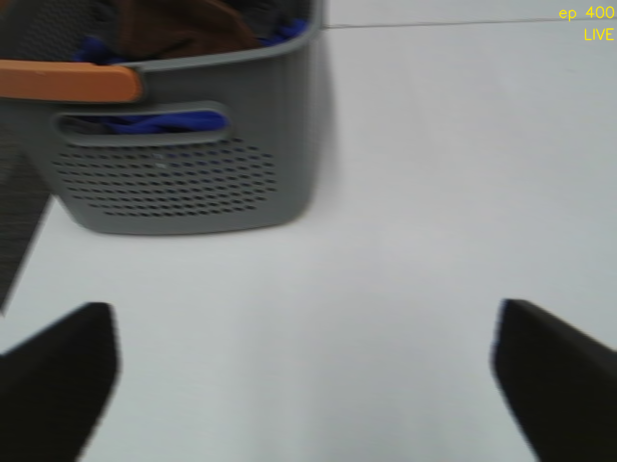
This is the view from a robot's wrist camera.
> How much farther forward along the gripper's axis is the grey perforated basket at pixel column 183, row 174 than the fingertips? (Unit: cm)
26.3 centimeters.
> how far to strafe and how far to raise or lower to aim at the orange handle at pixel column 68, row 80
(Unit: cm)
14.1 centimeters left / 4.3 centimeters up.
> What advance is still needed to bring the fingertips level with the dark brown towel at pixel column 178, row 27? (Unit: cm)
41.8 centimeters.
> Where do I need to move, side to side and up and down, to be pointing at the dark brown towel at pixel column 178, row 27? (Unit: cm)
12.4 centimeters left / 7.3 centimeters up.
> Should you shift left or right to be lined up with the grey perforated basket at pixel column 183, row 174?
Left.
